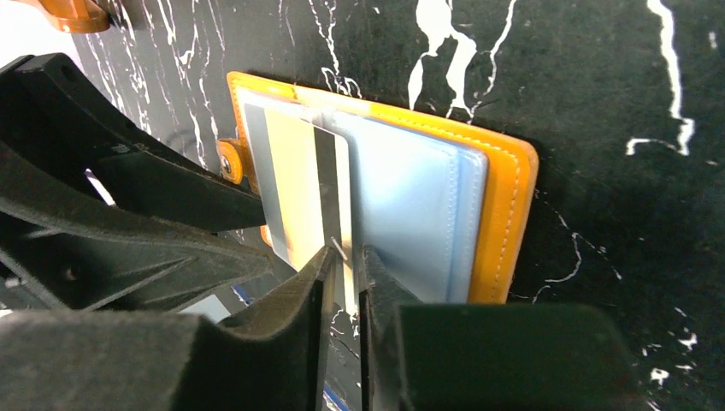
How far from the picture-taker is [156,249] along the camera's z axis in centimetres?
15.5

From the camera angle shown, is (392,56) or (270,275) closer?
(392,56)

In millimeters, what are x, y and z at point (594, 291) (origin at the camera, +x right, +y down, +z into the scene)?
(60, 21, 95)

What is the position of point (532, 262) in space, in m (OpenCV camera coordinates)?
(0.048, 0.015, 0.105)

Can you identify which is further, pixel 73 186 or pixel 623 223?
pixel 73 186

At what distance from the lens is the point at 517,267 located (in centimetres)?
10.9

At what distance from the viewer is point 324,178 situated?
0.147 m

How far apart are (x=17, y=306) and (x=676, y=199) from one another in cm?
21.9

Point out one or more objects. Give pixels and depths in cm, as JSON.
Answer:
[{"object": "flat orange card holder", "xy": [509, 205], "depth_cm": 9.4}]

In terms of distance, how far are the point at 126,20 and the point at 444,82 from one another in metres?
0.303

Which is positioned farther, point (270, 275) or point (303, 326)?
point (270, 275)

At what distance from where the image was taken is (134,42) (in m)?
0.298

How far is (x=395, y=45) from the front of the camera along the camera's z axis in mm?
112

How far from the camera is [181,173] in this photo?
0.599 feet

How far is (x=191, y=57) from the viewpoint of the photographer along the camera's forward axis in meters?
0.225

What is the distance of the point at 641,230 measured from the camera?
0.082 meters

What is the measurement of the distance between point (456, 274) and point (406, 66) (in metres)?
0.065

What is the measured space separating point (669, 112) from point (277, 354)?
86 mm
